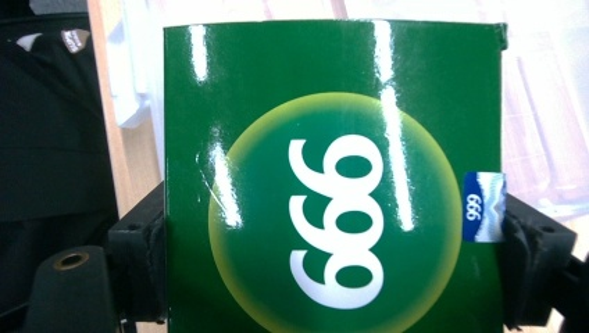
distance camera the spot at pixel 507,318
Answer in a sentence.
The depth is 7.0 cm.
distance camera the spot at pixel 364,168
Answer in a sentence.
The depth is 6.6 cm.
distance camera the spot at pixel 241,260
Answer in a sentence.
The depth is 6.7 cm.
